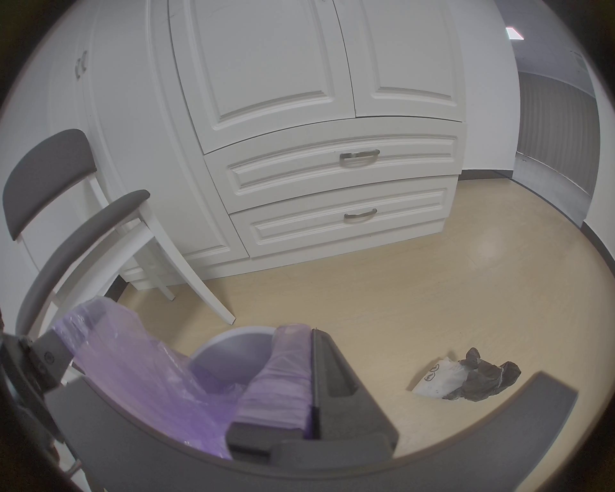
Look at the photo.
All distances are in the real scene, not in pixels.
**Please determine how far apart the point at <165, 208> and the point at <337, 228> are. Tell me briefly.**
Somewhere around 22.5 inches.

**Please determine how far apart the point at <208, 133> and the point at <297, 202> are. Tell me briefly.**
Somewhere around 12.0 inches.

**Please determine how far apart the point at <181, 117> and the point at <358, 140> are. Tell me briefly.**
Somewhere around 18.1 inches.

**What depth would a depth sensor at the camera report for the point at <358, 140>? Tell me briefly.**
Close to 14.6 inches.

